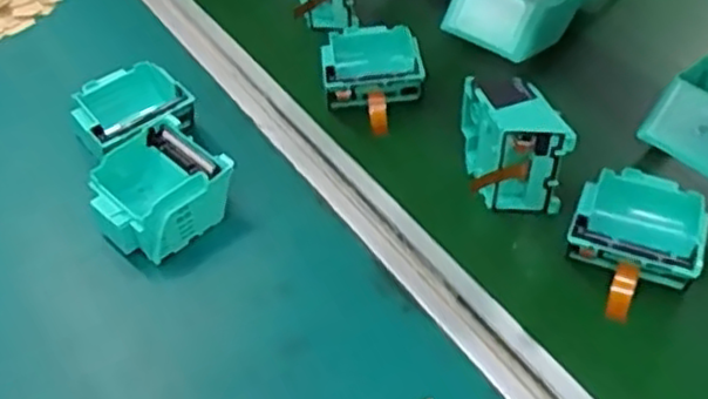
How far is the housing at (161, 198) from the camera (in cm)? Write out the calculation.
Opposite edges: (108, 239), (227, 155)
Real size ≈ 9.5 cm
Size in the image = √((227 - 108)² + (239 - 155)²) = 146 px
Focal length ≈ 760 px
Distance from the camera = focal length · real size / size in the image = 760 · 9.5 / 146 = 49.5 cm
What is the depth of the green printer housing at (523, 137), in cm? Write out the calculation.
Opposite edges: (518, 76), (518, 211)
Real size ≈ 8.6 cm
Size in the image = 211 - 76 = 135 px
Distance from the camera = focal length · real size / size in the image = 760 · 8.6 / 135 = 48.4 cm
